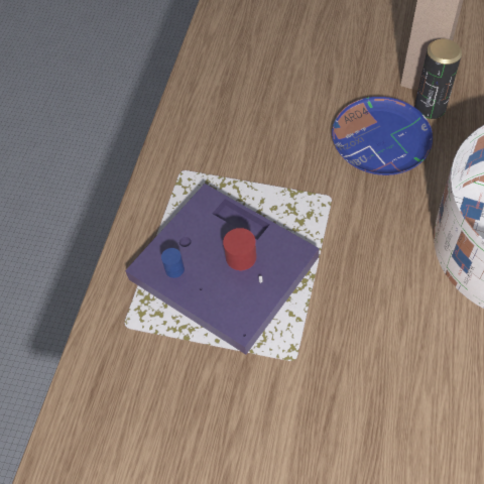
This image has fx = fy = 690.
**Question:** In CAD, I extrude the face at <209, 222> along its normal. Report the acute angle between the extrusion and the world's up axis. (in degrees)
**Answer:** 0°

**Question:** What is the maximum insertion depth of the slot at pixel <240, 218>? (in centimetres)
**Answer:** 1.8 cm

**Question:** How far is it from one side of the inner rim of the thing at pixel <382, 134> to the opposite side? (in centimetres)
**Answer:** 16.0 cm

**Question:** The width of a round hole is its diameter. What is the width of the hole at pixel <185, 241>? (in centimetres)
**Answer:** 1.7 cm

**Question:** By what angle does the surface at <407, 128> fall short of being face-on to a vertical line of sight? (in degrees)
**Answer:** 1°

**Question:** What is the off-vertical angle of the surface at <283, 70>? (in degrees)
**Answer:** 90°

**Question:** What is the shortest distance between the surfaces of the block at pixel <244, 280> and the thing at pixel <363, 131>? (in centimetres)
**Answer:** 16.3 cm

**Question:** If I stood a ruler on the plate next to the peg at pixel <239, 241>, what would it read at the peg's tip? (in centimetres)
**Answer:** 4.2 cm

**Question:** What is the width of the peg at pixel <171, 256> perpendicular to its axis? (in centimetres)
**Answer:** 2.7 cm

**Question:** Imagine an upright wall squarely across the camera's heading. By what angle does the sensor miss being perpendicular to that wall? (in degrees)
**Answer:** 32°

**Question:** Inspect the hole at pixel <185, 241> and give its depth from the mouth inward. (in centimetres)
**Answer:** 0.9 cm

